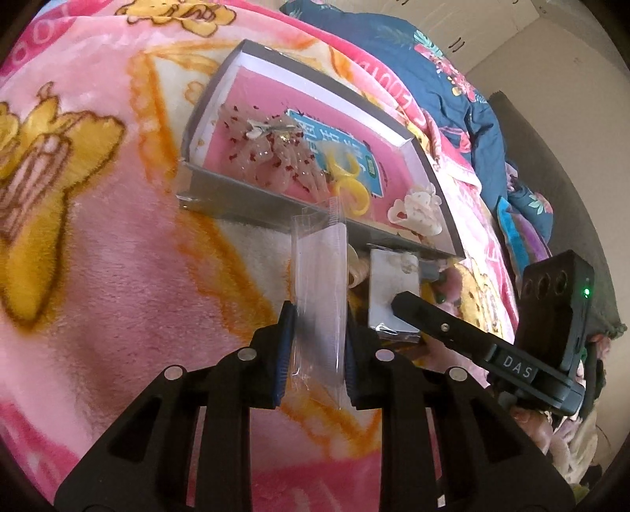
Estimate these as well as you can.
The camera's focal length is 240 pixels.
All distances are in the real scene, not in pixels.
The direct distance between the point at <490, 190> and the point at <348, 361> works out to 80.5 centimetres.
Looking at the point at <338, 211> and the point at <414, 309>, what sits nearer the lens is the point at <338, 211>.
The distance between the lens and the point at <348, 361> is 7.9 centimetres.
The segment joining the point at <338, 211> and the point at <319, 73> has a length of 25.6 centimetres.
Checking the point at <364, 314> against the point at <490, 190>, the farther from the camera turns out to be the point at <490, 190>.
